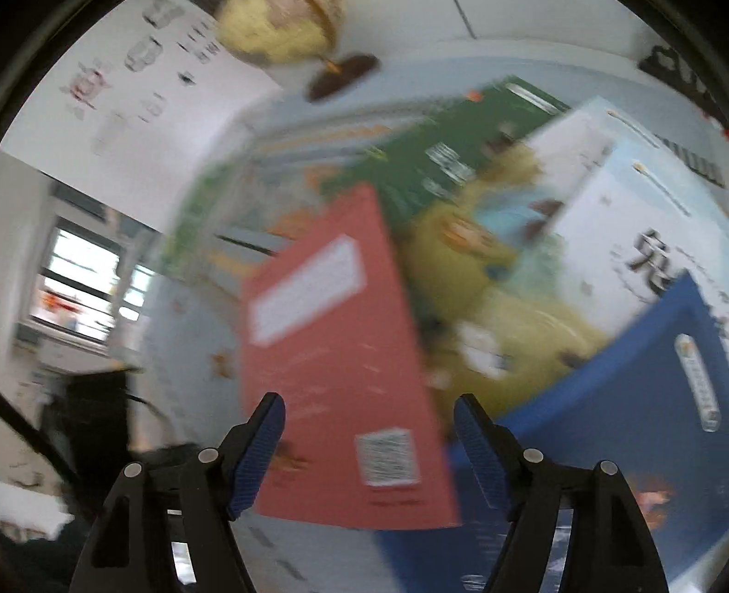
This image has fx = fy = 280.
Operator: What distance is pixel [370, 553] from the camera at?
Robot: 0.121 m
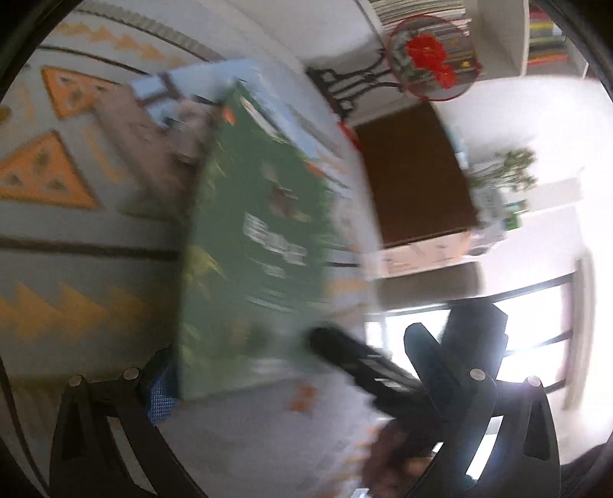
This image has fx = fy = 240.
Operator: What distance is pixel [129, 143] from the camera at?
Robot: 0.096 m
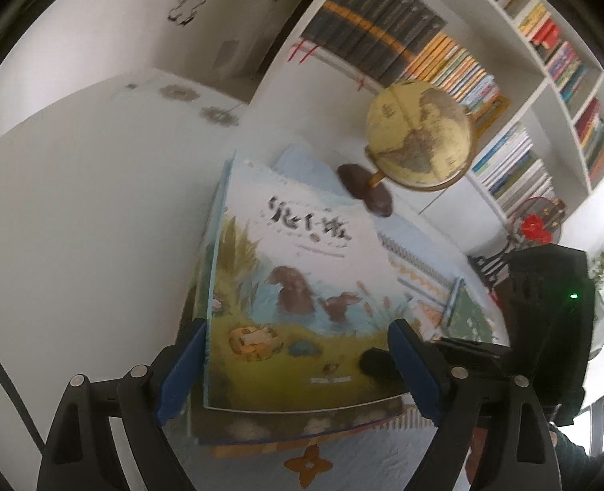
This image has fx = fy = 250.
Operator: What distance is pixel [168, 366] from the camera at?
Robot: 0.069 m
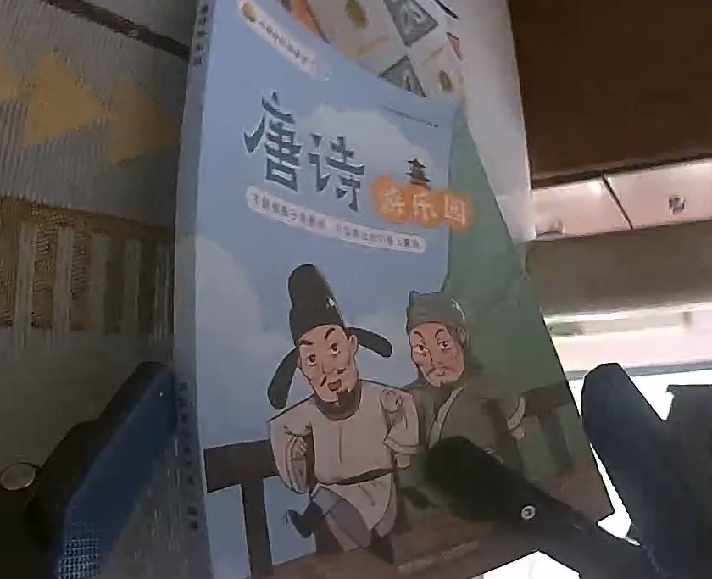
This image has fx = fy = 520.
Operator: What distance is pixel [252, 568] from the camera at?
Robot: 0.120 m
